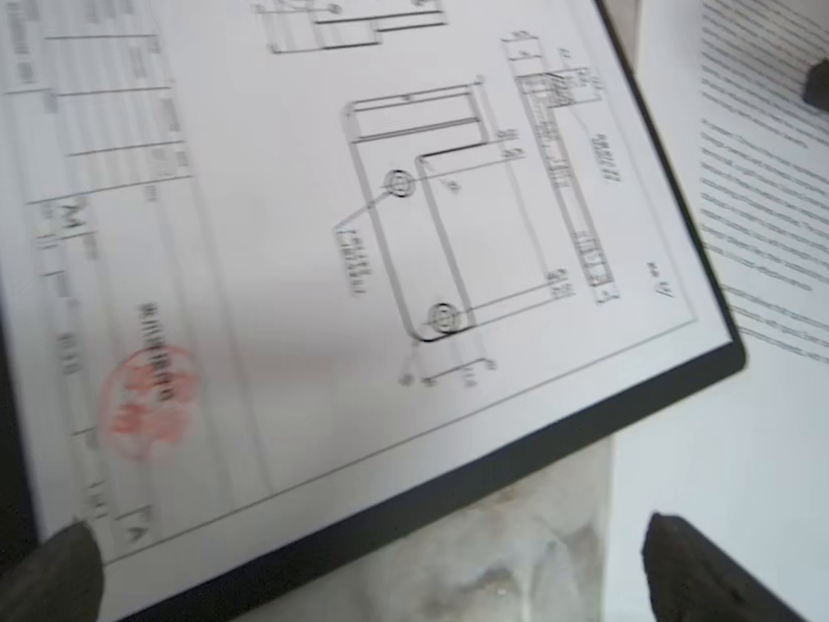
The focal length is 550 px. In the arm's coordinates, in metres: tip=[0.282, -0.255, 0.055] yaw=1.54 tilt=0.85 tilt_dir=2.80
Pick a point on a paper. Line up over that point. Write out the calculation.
Paper: at (343, 250)
Going straight down, the gripper lands at: (310, 529)
Offset right in the picture ≈ 0.008 m
Offset up in the picture ≈ 0.066 m
Picture right, in the arm's axes = (cos(yaw), sin(yaw)) = (cos(1.54), sin(1.54)) = (0.031, 1.000)
Picture up, in the arm's axes = (-sin(yaw), cos(yaw)) = (-1.000, 0.031)
Move = offset right × picture right + offset up × picture up = 0.008 × (0.031, 1.000) + 0.066 × (-1.000, 0.031) = (-0.066, 0.010) m
New position = tip + move = (0.282, -0.255) + (-0.066, 0.010) = (0.216, -0.245) m
Distance to move = √((-0.066)² + 0.010²) = 0.067 m
Lined up to begin with (within 0.02 m)? 0.067 ≥ 0.02, so no
